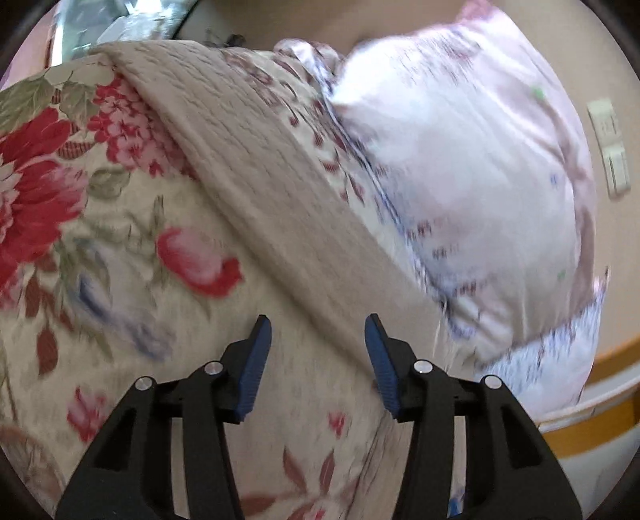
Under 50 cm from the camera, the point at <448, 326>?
yes
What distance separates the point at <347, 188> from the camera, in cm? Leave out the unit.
22
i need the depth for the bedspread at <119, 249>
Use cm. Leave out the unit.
7
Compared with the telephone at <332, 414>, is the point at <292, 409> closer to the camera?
not in this picture
